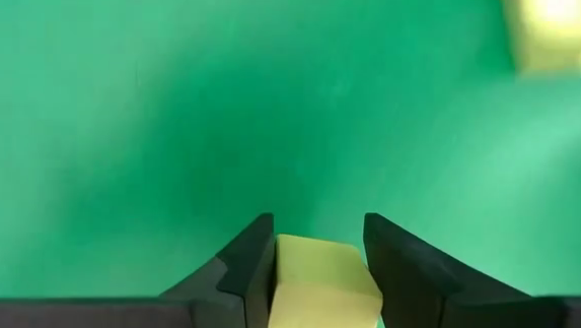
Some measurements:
For point (346, 13) versus the small yellow-green block located at (313, 294), the deeper object is point (346, 13).
The 3D distance between point (169, 134) and the small yellow-green block located at (313, 294) comes to 0.077 metres.
The distance separating point (42, 77) and point (346, 13) is roughly 0.110 metres.
In this photo, of point (433, 300) and point (310, 30), the one closer to the camera is point (433, 300).
Weighing point (52, 206) against point (387, 261) for camera distance, the nearer is point (387, 261).
Along the camera's viewing axis, point (42, 77) is 0.106 metres out.
Measured in 3D, the distance from point (310, 30) to point (52, 206) is 0.114 metres.
